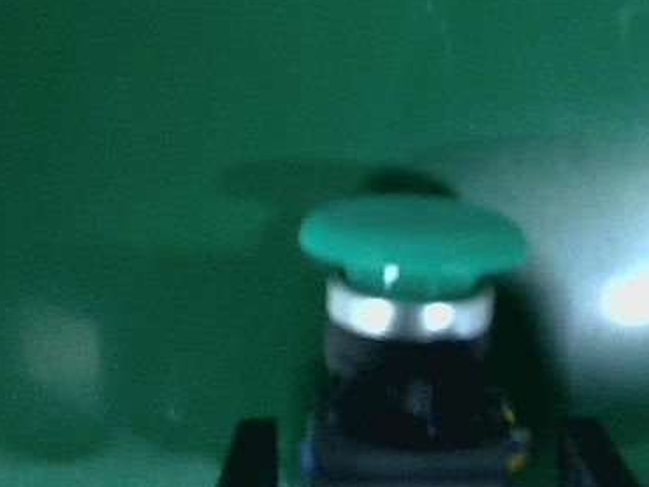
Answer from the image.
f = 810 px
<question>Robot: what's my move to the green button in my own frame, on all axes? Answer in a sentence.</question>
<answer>Go 0.5 centimeters left, 4.5 centimeters up and 1.6 centimeters back.</answer>
